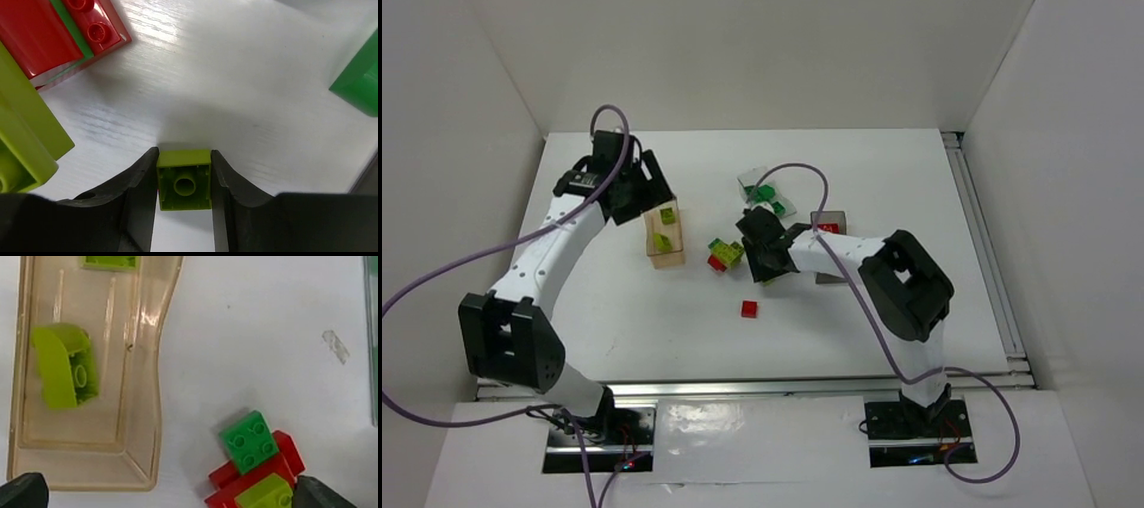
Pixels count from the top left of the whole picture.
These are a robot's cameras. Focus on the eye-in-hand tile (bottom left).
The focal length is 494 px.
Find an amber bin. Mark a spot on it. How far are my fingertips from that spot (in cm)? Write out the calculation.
Where the fingertips would meet: pixel (158, 487), depth ≈ 14.9 cm
Amber bin: pixel (25, 315), depth ≈ 29.3 cm
Forward = object depth - fingertip depth = 29.3 - 14.9 = 14.4 cm
Right of the fingertips ≈ -8.6 cm
Down from the fingertips ≈ -8.6 cm
Straight-line distance = √(forward² + right² + down²) = √(14.4² + (-8.6)² + (-8.6)²) = 18.8 cm
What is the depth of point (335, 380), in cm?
37.7
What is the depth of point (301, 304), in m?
0.353
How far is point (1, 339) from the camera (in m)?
0.295
